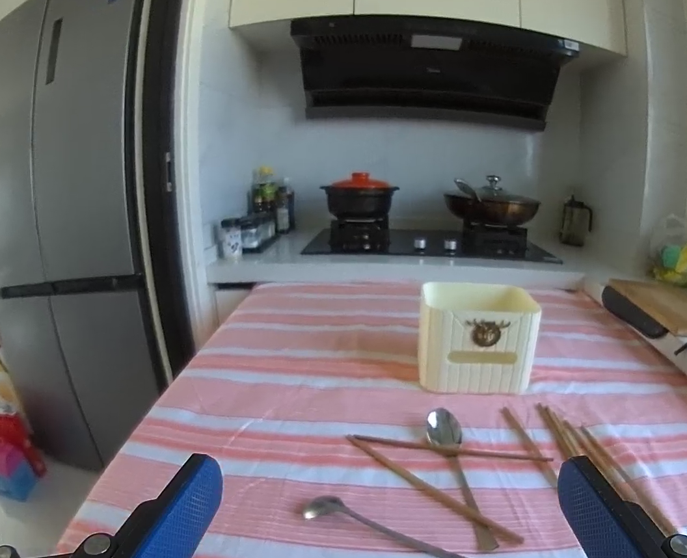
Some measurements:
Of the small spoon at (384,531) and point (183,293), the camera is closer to the small spoon at (384,531).
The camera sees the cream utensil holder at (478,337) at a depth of 495 mm.
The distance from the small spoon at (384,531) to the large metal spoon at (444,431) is 153 mm.
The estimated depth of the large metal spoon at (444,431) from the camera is 420 mm.
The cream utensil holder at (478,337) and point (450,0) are 1048 mm apart.
